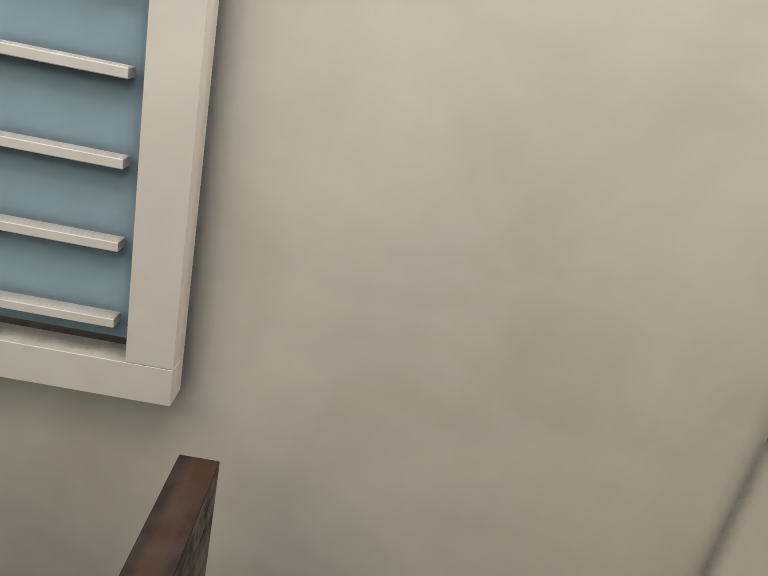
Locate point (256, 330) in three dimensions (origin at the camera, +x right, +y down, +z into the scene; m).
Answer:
(-0.219, 0.073, 1.185)

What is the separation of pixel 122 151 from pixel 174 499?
51.2 centimetres

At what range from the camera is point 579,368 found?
1.201m

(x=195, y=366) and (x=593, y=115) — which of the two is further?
(x=195, y=366)

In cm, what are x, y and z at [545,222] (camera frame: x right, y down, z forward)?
(25.9, -10.5, 110.8)

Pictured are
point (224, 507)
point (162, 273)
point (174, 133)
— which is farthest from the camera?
point (224, 507)

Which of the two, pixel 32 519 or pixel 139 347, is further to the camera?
pixel 32 519

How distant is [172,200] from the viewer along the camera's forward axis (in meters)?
1.033

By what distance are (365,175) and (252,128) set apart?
18.8 cm

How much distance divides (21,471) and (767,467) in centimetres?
136.7

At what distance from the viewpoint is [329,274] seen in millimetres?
1146

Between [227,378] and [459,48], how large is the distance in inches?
26.53

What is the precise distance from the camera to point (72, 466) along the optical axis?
50.84 inches

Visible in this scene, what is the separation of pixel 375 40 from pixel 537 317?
51.8 centimetres

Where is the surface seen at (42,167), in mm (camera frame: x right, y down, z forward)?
(-517, -182, 1044)

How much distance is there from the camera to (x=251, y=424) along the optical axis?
125.2 cm

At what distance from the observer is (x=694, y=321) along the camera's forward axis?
45.90 inches

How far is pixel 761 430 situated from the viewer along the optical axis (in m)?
1.240

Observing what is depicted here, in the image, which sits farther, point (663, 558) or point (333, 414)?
point (663, 558)

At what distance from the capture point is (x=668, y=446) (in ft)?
4.117

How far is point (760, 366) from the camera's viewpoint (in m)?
1.194

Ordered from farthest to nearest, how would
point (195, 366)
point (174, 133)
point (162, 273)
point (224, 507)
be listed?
point (224, 507) > point (195, 366) > point (162, 273) > point (174, 133)

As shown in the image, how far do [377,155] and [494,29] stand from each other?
25.1 cm
